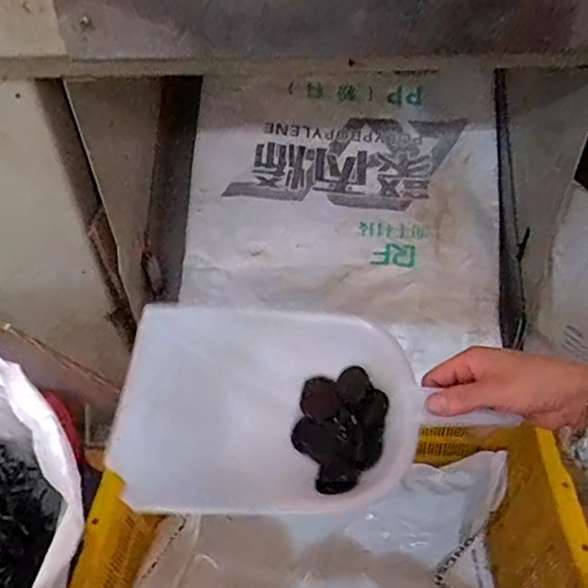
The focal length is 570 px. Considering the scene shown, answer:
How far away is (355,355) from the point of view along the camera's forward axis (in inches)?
20.64

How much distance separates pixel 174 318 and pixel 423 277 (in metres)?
0.638

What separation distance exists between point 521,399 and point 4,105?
0.706 metres

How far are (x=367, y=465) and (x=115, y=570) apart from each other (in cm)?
49.3

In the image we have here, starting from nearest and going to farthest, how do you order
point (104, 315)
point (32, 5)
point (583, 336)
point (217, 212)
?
point (32, 5) → point (583, 336) → point (104, 315) → point (217, 212)

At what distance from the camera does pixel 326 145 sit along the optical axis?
120.2cm

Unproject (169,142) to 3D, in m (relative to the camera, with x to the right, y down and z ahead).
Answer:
(-0.232, -0.281, 1.052)

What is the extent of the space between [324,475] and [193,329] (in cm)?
17.4

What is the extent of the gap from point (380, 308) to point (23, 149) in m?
0.611

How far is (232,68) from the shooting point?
1.102 m

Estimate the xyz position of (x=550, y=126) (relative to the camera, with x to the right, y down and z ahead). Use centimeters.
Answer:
(47.2, -30.8, 104.4)

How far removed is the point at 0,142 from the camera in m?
0.781

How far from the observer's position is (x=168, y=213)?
1084mm

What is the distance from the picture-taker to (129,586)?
0.794 metres

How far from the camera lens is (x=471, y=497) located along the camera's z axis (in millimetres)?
1010

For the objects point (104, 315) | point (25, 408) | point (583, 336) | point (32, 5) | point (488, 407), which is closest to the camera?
point (488, 407)

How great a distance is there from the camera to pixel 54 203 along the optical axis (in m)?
0.843

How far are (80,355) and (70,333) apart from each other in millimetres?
49

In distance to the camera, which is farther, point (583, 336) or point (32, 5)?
point (583, 336)

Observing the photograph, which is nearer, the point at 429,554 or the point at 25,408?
the point at 25,408

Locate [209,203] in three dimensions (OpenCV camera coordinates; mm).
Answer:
(-164, -175, 1099)

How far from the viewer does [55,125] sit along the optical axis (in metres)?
0.762

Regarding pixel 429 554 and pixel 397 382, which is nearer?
pixel 397 382
